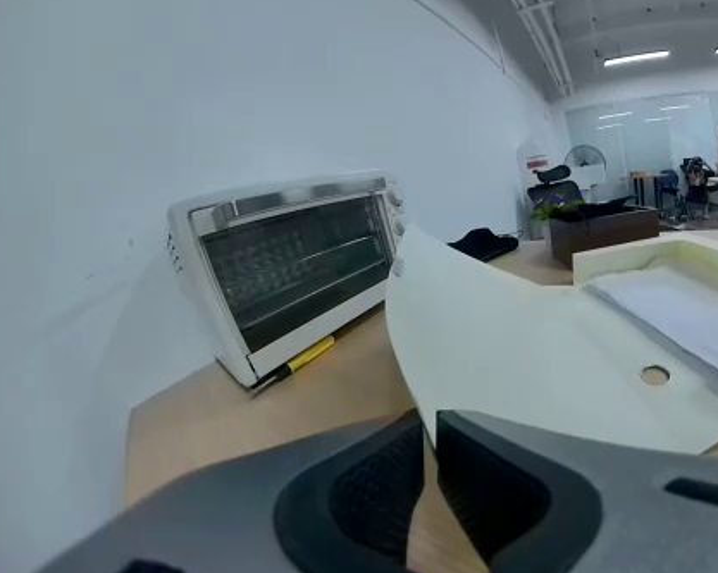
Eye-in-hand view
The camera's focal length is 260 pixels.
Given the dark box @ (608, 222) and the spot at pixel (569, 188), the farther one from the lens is the spot at pixel (569, 188).
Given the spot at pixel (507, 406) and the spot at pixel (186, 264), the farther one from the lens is the spot at pixel (186, 264).
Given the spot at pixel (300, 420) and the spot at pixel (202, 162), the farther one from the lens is the spot at pixel (202, 162).
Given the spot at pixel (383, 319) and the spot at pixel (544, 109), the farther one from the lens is the spot at pixel (544, 109).
